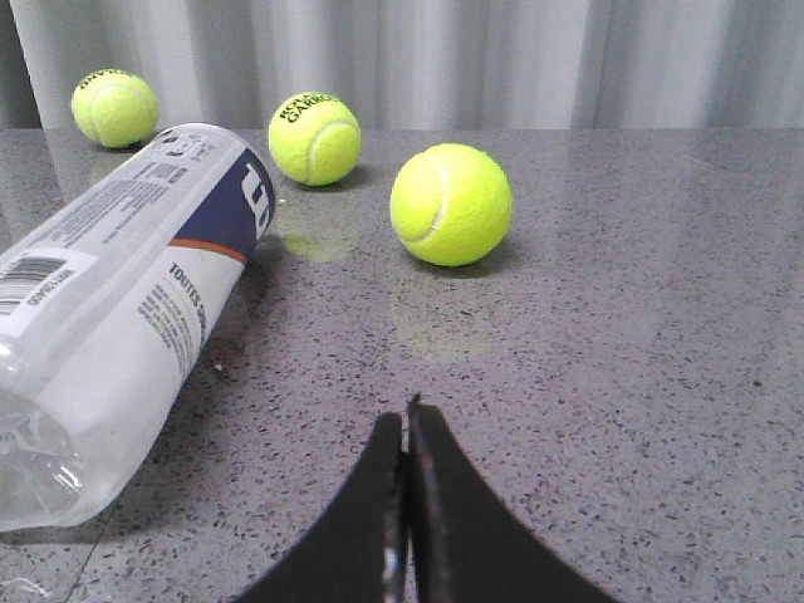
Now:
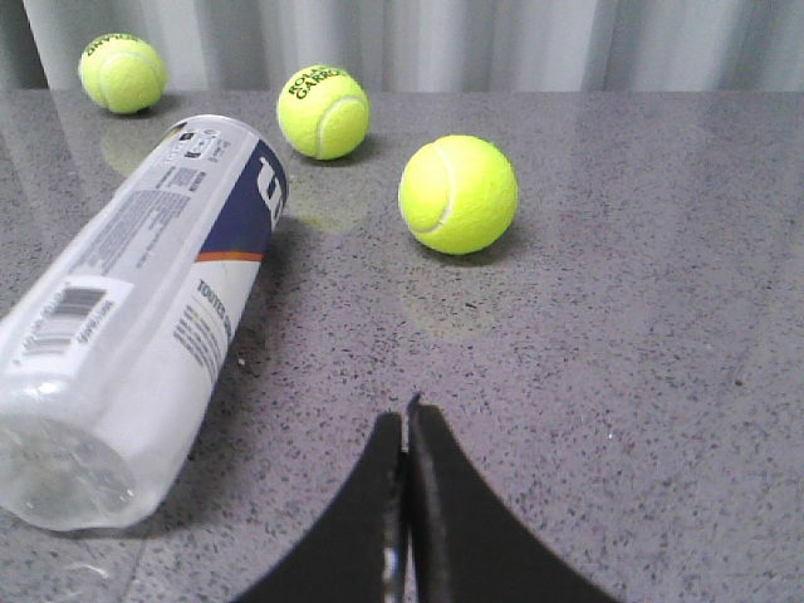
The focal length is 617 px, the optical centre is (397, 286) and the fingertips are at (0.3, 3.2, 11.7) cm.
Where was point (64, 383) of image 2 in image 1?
[7, 344]
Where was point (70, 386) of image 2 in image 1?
[14, 347]
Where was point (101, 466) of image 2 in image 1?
[45, 448]
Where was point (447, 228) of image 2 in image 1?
[440, 233]
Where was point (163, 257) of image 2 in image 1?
[134, 236]
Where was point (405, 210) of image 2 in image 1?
[396, 221]
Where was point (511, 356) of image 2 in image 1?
[510, 359]
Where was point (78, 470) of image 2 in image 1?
[20, 455]
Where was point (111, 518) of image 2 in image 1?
[55, 516]
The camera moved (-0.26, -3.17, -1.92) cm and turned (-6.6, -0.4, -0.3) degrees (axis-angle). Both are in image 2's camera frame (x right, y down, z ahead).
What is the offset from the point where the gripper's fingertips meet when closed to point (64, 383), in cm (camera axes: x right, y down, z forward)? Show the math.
Same point in image 1: (7, 344)
Lens distortion: small
With the camera's turn undone = (7, 344) rotated by (6.6, 0.4, 0.3) degrees = (14, 271)
Parallax in y = 271 − 383 = -112 px
Pixels from centre = 271 − 286 = -15 px
Depth = (focal length × move down − pixels from centre × move ahead) ÷ parallax = (617 × (-3.17) − (-15) × (-1.92)) ÷ (-112) = (-1955.89 − 28.8) ÷ (-112) = -1984.69 ÷ (-112) = 17.7 cm
Right of the camera = (x − centre x) × depth ÷ focal length = (64 − 397) × 17.7 ÷ 617 = -9.6 cm
Down from the camera = (y − centre y) × depth ÷ focal length = (383 − 286) × 17.7 ÷ 617 = 2.8 cm
From the fingertips = (right, down, depth) − fingertips = (-9.6, 2.8, 17.7) − (0.3, 3.2, 11.7) = (-9.9, -0.4, 6.0) cm
Would closing now pinch that exact spot? no
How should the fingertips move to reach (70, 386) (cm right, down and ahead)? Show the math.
Same point in image 1: (14, 347)
Lens distortion: small
With the camera's turn undone = (14, 347) rotated by (6.6, 0.4, 0.3) degrees = (22, 274)
Parallax in y = 274 − 386 = -112 px
Pixels from centre = 274 − 286 = -12 px
Depth = (focal length × move down − pixels from centre × move ahead) ÷ parallax = (617 × (-3.17) − (-12) × (-1.92)) ÷ (-112) = (-1955.89 − 23.04) ÷ (-112) = -1978.93 ÷ (-112) = 17.7 cm
Right of the camera = (x − centre x) × depth ÷ focal length = (70 − 397) × 17.7 ÷ 617 = -9.4 cm
Down from the camera = (y − centre y) × depth ÷ focal length = (386 − 286) × 17.7 ÷ 617 = 2.9 cm
From the fingertips = (right, down, depth) − fingertips = (-9.4, 2.9, 17.7) − (0.3, 3.2, 11.7) = (-9.7, -0.3, 6.0) cm
Would closing now pinch that exact spot? no
